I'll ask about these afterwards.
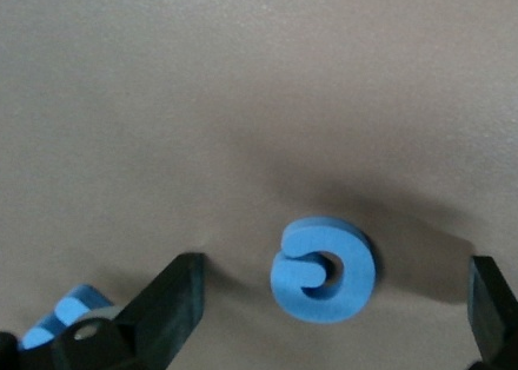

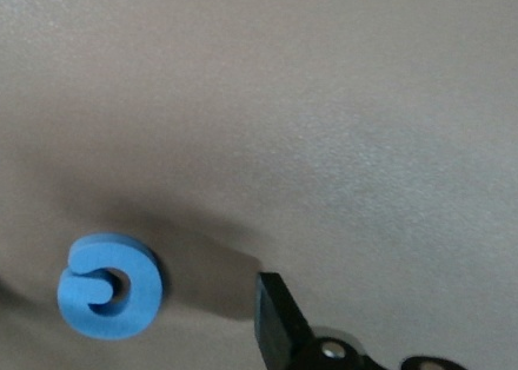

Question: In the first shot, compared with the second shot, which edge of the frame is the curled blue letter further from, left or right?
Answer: left

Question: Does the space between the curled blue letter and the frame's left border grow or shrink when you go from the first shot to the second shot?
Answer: shrink

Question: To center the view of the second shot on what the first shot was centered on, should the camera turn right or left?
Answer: left

